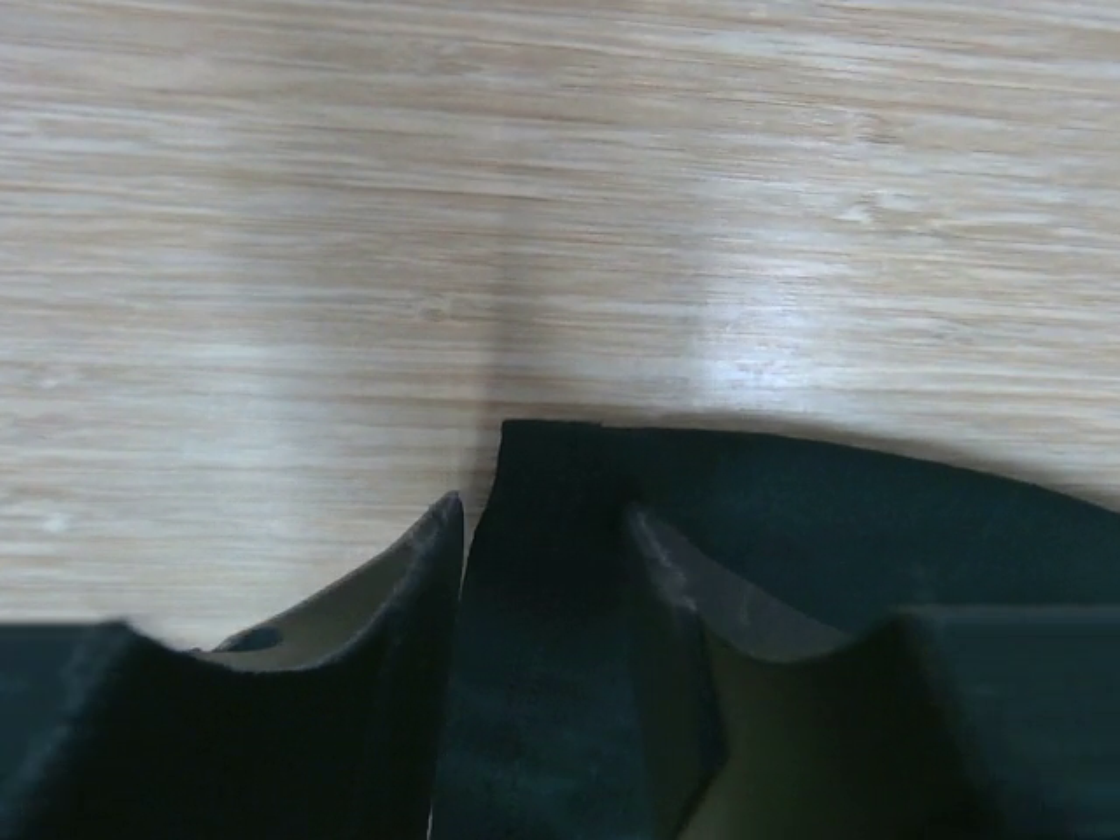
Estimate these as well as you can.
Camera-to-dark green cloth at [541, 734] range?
About 16.9 centimeters from the camera.
